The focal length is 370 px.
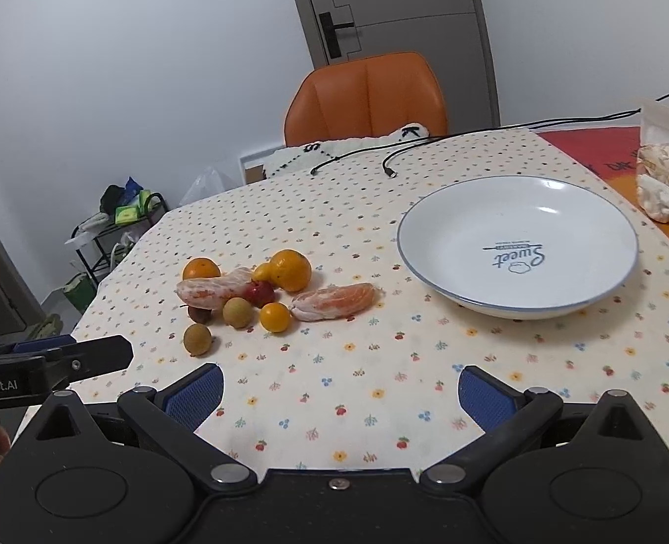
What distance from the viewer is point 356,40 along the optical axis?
1491 millimetres

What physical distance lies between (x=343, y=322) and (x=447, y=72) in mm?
1730

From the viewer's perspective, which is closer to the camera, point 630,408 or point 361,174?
point 630,408

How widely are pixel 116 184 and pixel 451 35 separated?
6.534 ft

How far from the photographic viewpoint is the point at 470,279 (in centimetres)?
28.4

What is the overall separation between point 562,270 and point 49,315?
3.032 metres

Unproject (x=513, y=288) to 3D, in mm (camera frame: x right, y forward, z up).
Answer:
(139, 262, -13)

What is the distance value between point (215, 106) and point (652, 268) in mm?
1875

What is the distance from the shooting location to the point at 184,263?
45.1 cm

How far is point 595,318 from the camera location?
0.217 meters

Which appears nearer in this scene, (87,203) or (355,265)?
(355,265)

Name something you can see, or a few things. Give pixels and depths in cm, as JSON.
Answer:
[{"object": "peeled segment", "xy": [335, 301], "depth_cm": 28.6}, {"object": "empty white plate", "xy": [432, 210], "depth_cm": 33.9}]

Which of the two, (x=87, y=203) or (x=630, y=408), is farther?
(x=87, y=203)

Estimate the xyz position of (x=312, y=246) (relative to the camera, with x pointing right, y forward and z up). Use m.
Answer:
(-0.024, 0.401, 0.028)

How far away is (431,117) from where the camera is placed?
2.758 ft

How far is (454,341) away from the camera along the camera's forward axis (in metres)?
0.244

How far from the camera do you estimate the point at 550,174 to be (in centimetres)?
41.0

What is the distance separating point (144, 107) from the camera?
5.349ft
